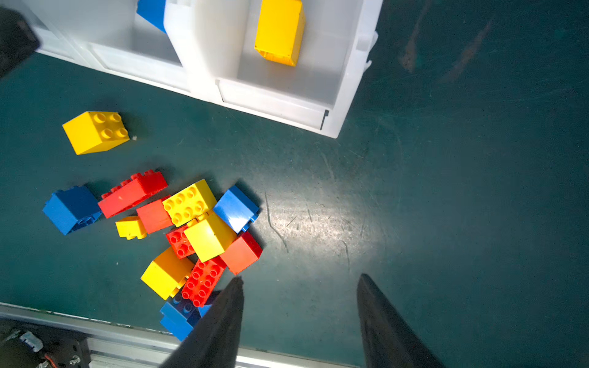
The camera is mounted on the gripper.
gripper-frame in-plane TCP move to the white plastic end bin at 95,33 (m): left 0.182; up 0.114
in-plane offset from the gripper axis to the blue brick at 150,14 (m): left 0.126; up 0.126
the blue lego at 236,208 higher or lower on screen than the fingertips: higher
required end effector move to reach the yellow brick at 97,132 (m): left 0.208; up 0.031; forward 0.149
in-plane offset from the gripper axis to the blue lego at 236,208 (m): left 0.064; down 0.041
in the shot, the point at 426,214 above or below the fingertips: above
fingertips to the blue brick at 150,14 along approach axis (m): 0.155
